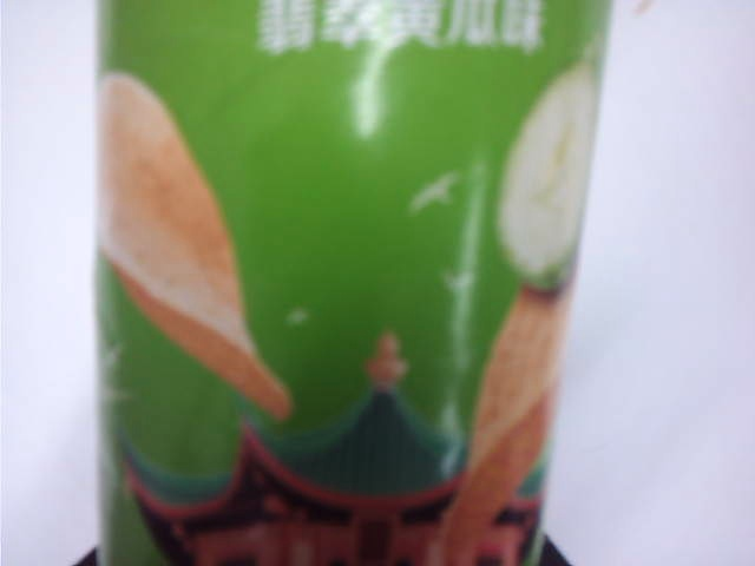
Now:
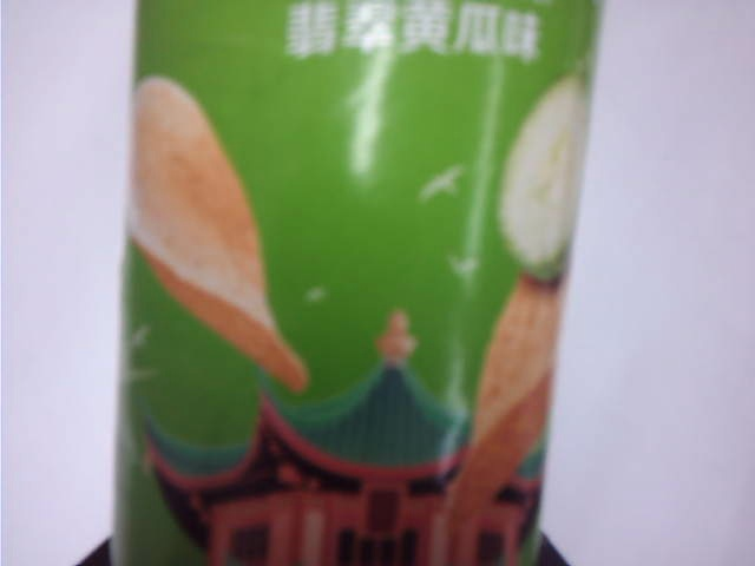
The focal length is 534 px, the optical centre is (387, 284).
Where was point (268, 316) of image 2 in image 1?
moved
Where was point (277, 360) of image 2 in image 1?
moved
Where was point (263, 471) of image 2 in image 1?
moved
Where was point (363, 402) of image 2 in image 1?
moved
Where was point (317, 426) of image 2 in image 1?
moved
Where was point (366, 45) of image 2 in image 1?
moved
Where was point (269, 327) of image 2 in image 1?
moved
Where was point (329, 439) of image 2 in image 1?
moved
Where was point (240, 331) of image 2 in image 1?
moved
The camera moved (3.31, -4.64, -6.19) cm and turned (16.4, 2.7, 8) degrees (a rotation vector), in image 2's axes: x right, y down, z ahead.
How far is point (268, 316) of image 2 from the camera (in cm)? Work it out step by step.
Same point in image 1: it moved, so can't triangulate
Depth by eye ≈ 6.1 cm
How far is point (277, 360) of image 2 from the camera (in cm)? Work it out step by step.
Same point in image 1: it moved, so can't triangulate
Depth by eye ≈ 6.2 cm
